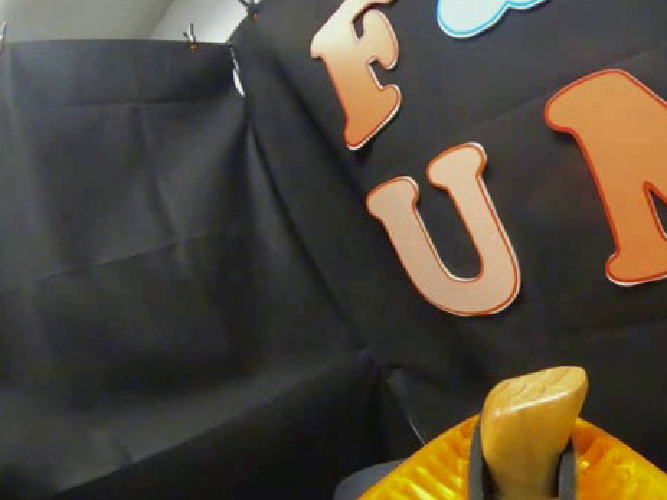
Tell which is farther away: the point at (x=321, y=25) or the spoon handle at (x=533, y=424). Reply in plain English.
Of the point at (x=321, y=25) and the spoon handle at (x=533, y=424), the camera is farther from the point at (x=321, y=25).
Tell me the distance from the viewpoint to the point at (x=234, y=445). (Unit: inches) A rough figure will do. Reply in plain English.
The point at (x=234, y=445) has a depth from the camera of 31in.
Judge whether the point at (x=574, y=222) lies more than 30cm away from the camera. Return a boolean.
true
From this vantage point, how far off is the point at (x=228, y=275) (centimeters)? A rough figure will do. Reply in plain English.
The z-distance from the camera to the point at (x=228, y=275) is 95cm.
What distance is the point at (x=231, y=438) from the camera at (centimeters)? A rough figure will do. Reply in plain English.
The point at (x=231, y=438) appears at a camera distance of 80cm.
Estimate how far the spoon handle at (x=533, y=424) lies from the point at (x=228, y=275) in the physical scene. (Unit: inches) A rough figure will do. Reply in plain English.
The distance of the point at (x=228, y=275) from the spoon handle at (x=533, y=424) is about 35in.
